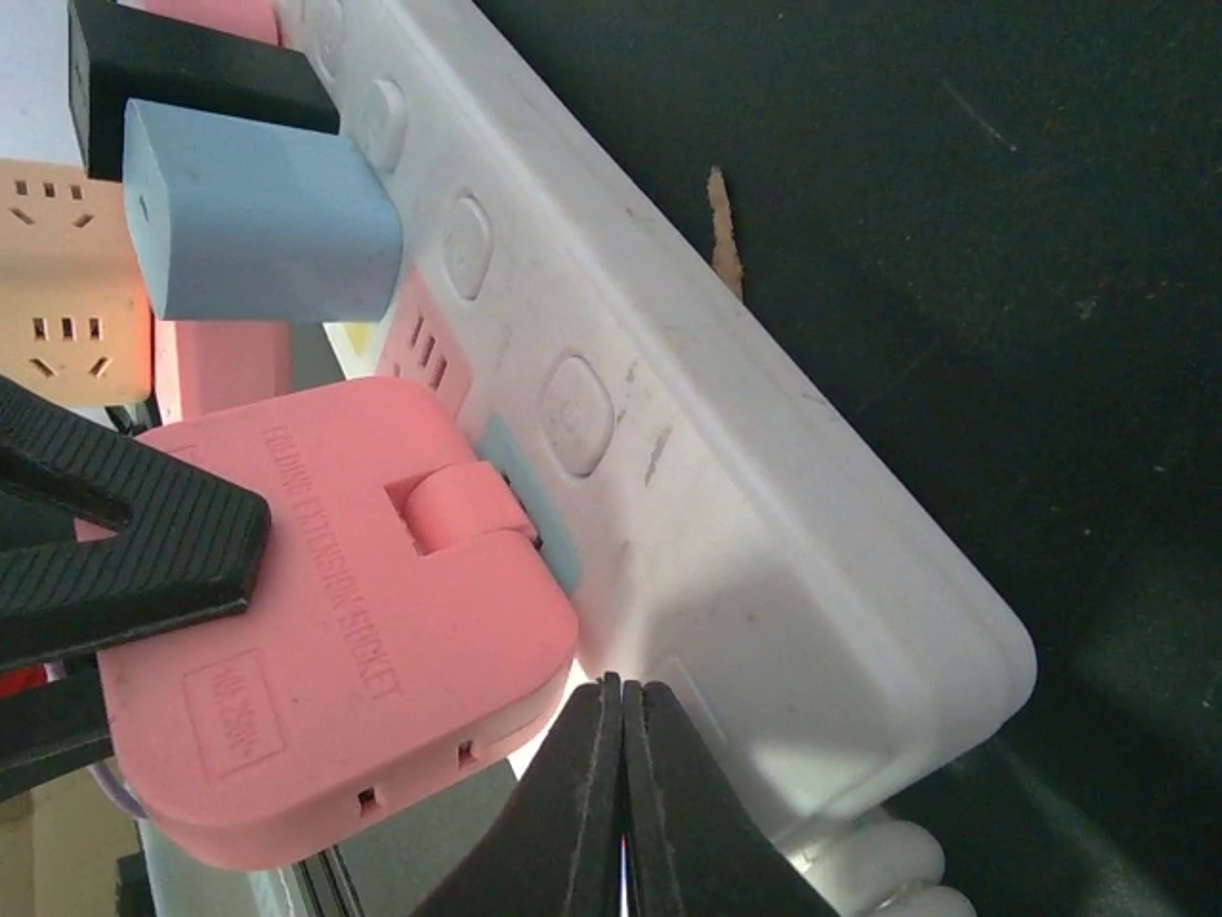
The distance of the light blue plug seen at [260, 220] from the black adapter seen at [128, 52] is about 47 millimeters.
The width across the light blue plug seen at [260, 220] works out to 52 millimeters.
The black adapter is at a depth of 142 millimeters.
